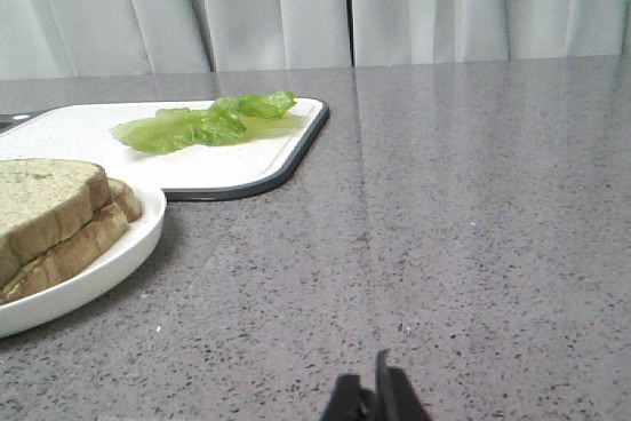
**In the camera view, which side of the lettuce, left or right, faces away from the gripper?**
left

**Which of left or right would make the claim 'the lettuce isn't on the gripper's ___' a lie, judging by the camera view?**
left

